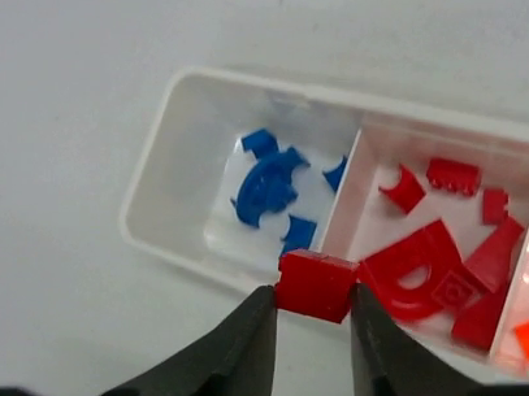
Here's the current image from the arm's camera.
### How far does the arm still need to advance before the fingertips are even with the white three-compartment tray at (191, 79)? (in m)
0.151 m

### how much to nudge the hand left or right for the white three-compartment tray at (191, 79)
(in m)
0.067 m to the left

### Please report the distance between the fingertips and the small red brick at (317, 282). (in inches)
0.3 in

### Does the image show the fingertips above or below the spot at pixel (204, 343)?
above

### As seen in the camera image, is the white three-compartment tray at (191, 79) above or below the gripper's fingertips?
above

